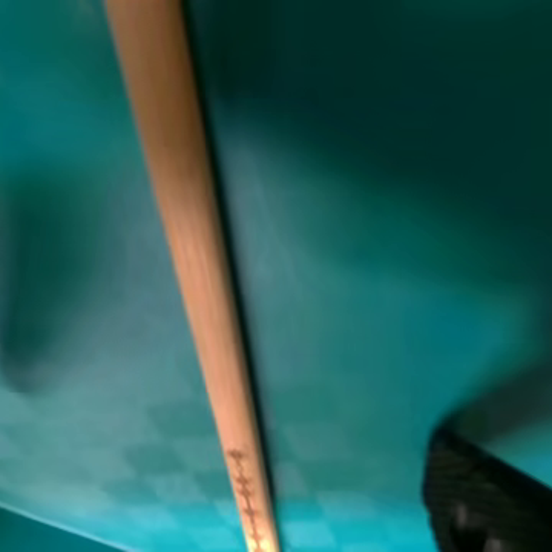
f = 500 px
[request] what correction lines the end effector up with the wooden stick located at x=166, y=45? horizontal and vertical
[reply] left: 4 mm, up: 71 mm
